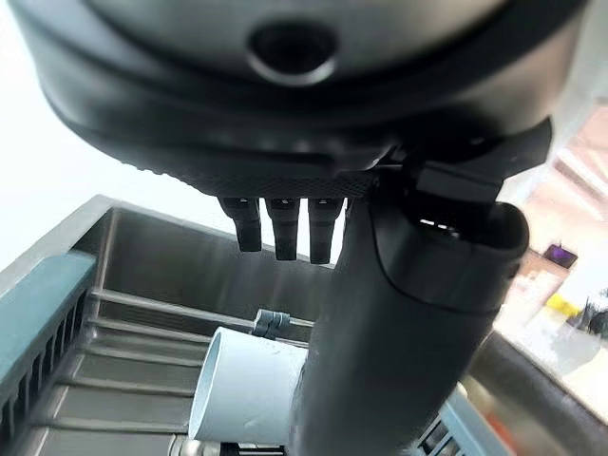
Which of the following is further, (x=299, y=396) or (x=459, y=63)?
(x=299, y=396)

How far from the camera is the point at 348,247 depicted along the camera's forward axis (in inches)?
3.39

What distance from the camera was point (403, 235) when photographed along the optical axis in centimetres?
7.1

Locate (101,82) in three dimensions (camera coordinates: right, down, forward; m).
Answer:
(-0.038, -0.027, 0.051)

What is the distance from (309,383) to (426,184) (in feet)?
0.27

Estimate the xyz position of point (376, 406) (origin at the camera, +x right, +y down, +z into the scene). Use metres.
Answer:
(0.019, 0.052, 0.091)

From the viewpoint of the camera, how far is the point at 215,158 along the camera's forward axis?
6.2 centimetres

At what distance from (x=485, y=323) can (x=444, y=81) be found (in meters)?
0.06

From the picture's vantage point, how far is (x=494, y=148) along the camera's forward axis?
0.06m

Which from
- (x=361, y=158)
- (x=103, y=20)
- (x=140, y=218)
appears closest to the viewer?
(x=103, y=20)

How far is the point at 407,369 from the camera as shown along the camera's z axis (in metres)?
0.08

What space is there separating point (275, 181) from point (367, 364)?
0.06m

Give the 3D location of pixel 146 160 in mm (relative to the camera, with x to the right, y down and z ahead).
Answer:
(-37, -17, 63)

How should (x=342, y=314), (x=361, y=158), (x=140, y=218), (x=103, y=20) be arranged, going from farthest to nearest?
1. (x=140, y=218)
2. (x=342, y=314)
3. (x=361, y=158)
4. (x=103, y=20)

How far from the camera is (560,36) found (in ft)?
0.15

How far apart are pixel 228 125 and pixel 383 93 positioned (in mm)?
30

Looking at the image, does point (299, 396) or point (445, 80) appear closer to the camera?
point (445, 80)

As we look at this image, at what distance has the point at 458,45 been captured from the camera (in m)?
0.05

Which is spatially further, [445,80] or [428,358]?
[428,358]

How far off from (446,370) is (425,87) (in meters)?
0.07

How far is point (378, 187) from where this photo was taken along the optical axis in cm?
7.7

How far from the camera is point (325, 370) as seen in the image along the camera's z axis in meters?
0.10
